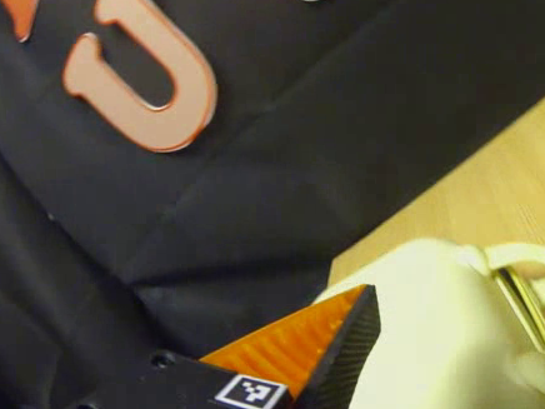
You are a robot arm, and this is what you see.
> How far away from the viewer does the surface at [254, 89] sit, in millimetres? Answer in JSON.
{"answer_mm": 672}
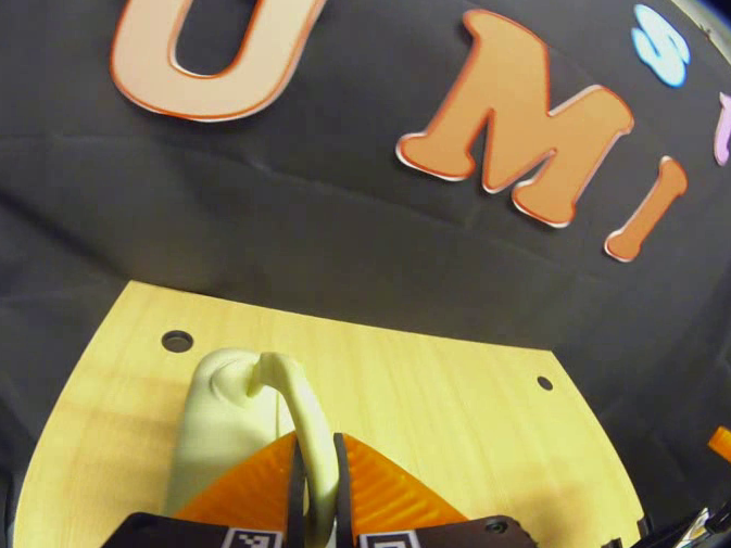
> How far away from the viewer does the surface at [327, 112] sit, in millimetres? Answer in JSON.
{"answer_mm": 380}
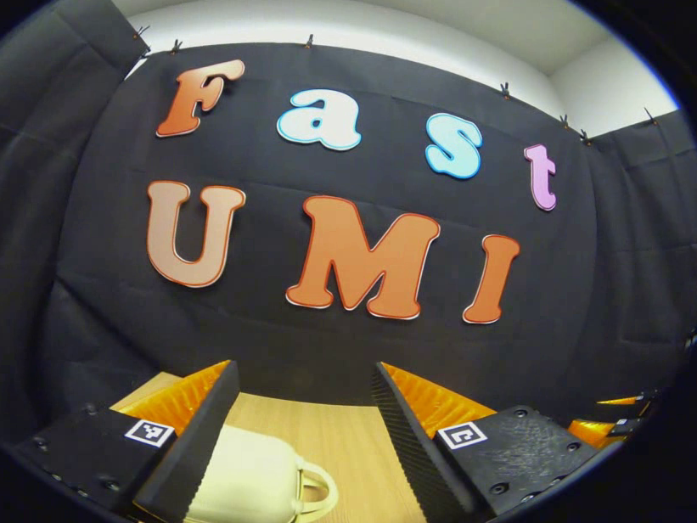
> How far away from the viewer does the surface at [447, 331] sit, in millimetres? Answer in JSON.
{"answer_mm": 409}
